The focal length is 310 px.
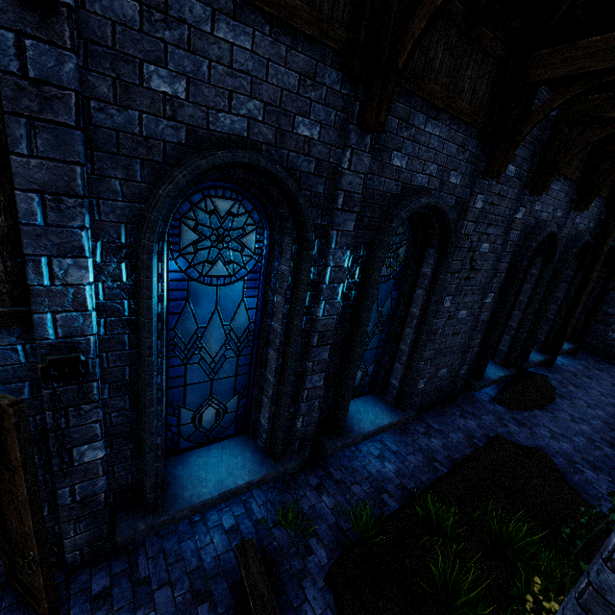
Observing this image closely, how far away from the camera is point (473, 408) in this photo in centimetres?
805

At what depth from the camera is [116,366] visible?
3.12 metres

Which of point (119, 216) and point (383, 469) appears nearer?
point (119, 216)

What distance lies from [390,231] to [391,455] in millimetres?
4353

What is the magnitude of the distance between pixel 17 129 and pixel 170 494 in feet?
13.2

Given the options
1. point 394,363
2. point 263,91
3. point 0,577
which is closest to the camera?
point 263,91

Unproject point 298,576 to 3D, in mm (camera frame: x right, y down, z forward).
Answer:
(-114, 3354, 3840)

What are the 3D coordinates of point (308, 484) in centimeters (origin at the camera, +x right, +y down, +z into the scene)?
(2, 294, 511)

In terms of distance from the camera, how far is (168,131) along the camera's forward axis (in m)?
2.68

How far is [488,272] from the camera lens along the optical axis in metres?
6.93

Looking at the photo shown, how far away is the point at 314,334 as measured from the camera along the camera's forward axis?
175 inches

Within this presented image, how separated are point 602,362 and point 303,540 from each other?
15.3m

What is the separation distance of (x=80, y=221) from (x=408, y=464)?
6274 millimetres

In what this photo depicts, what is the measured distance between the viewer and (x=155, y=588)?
3502mm

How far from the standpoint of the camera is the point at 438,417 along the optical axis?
24.5 ft

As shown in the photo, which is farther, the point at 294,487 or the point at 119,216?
the point at 294,487

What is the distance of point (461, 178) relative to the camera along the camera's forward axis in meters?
5.20

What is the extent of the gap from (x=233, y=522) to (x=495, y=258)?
23.4 ft

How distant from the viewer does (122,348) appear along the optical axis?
309 centimetres

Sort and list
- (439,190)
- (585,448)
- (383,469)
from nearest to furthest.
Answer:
(439,190) → (383,469) → (585,448)

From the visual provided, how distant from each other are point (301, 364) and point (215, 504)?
7.03ft

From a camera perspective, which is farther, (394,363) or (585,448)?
(585,448)

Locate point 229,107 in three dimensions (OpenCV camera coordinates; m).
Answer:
(-0.73, -1.87, 2.87)
